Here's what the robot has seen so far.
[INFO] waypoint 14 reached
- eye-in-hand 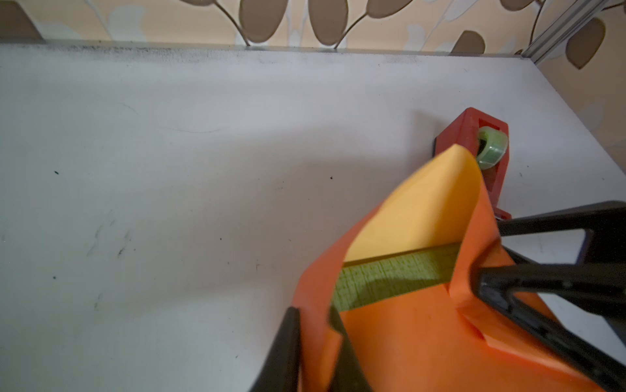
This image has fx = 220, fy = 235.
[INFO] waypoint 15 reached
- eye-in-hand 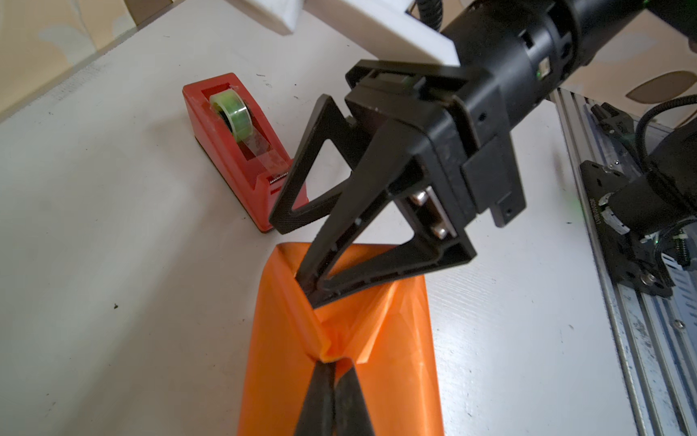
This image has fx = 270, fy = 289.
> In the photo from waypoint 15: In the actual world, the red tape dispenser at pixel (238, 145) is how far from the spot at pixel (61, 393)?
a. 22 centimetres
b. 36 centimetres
a. 22 centimetres
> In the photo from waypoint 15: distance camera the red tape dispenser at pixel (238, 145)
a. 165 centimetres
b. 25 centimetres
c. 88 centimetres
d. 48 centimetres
b. 25 centimetres
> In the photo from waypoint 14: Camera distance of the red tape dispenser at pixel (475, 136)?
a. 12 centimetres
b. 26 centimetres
b. 26 centimetres
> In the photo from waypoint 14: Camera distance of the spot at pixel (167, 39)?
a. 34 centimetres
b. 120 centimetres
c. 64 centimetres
a. 34 centimetres
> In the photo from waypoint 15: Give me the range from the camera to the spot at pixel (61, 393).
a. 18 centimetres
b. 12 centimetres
a. 18 centimetres
